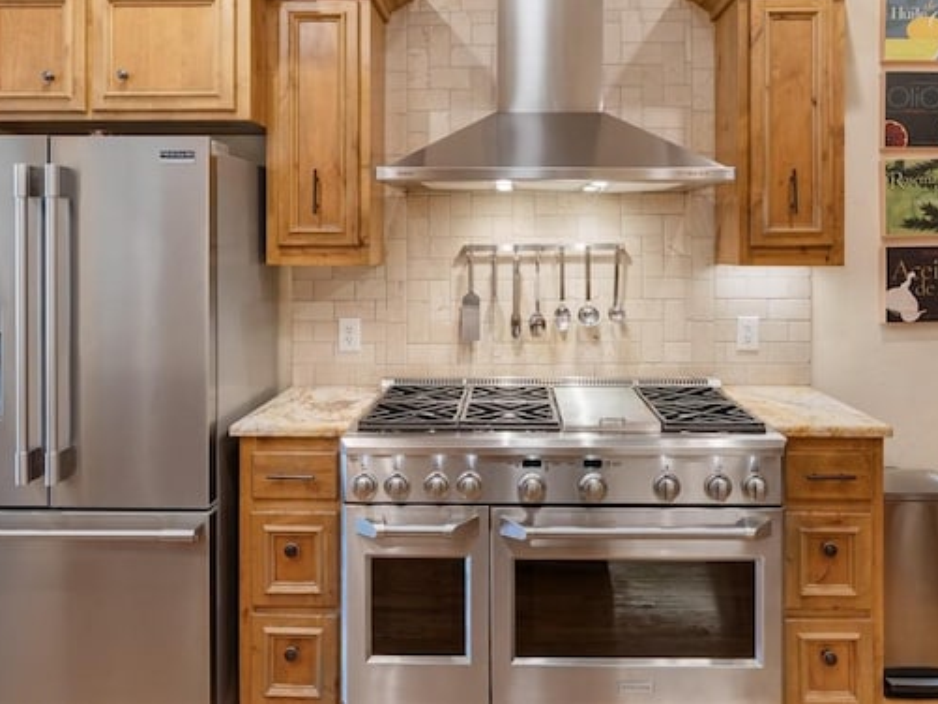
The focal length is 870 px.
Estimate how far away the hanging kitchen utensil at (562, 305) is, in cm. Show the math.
Opposite edges: (562, 246), (562, 334)
Physical size: about 34.0 cm
Apparent size = 334 - 246 = 88 px
Distance from the camera = focal length * physical size / apparent size = 870 * 34.0 / 88 = 336.1 cm
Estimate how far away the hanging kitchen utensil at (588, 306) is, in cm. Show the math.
Opposite edges: (584, 246), (595, 327)
Physical size: about 31.3 cm
Apparent size = sqrt((595 - 584)^2 + (327 - 246)^2) = 82 px
Distance from the camera = focal length * physical size / apparent size = 870 * 31.3 / 82 = 332.1 cm
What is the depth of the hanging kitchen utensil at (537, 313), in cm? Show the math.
Opposite edges: (537, 254), (537, 336)
Physical size: about 31.9 cm
Apparent size = 336 - 254 = 82 px
Distance from the camera = focal length * physical size / apparent size = 870 * 31.9 / 82 = 338.5 cm
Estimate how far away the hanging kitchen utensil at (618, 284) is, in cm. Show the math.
Opposite edges: (617, 247), (616, 323)
Physical size: about 29.2 cm
Apparent size = sqrt((617 - 616)^2 + (323 - 247)^2) = 76 px
Distance from the camera = focal length * physical size / apparent size = 870 * 29.2 / 76 = 334.3 cm
